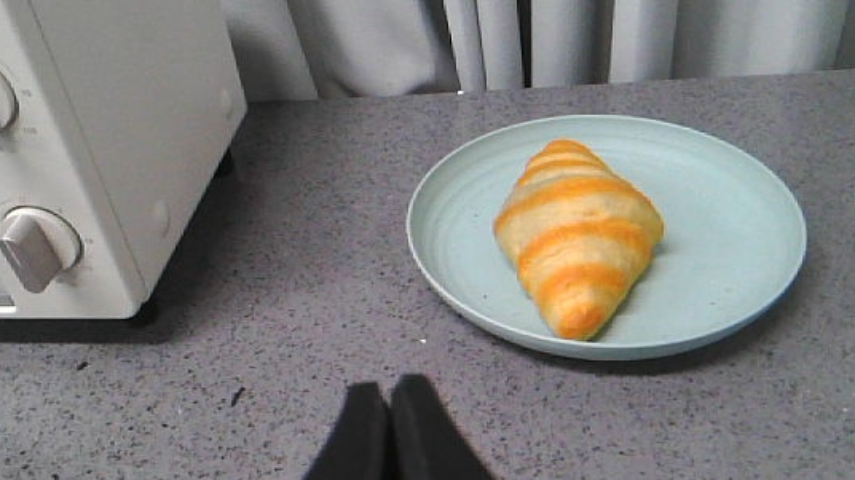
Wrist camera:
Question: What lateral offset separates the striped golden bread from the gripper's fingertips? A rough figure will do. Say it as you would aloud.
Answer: right nine centimetres

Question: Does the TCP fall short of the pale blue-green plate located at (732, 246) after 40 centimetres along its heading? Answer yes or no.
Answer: no

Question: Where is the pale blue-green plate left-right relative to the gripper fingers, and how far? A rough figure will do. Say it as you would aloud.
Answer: right eighteen centimetres

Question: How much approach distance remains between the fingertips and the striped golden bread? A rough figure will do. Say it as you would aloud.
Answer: twenty-five centimetres

